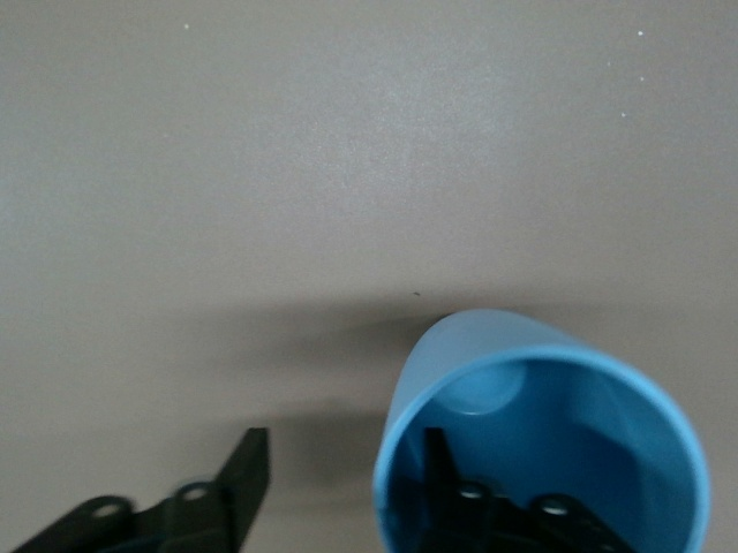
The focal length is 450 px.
Operator: Compared with pixel (386, 476), is pixel (445, 394) closer to the camera? Write 1 for yes and 0 for no.
Robot: 0
Operator: What's the distance to pixel (189, 335) from the camera position, in millimeters?
Robot: 203 millimeters.
Operator: What's the depth to pixel (461, 55), in millimeters?
Robot: 178 millimeters.
Operator: How far from the camera would you say pixel (416, 432) is, in millimeters?
Robot: 175 millimeters.
Operator: i need the depth for pixel (393, 122)
Report lengths in millimeters.
Robot: 184 millimeters.
Operator: Work out how far pixel (180, 213) is from the camera's viewpoint. Report lengths in millimeters.
Robot: 193 millimeters.
